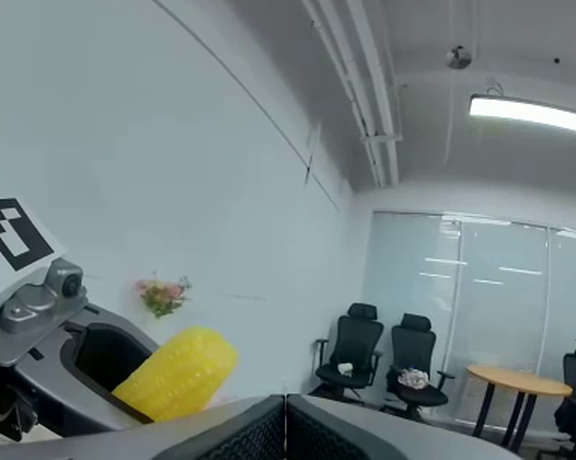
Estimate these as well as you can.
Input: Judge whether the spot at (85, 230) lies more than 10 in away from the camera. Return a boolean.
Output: True
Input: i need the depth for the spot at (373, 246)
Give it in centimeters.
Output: 259.7 cm
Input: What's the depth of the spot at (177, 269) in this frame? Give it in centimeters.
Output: 83.2 cm
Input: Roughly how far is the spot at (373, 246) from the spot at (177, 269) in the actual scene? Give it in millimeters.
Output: 2277 mm
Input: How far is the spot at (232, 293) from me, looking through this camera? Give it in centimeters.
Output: 109.3 cm
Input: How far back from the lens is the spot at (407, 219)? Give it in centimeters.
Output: 251.4 cm
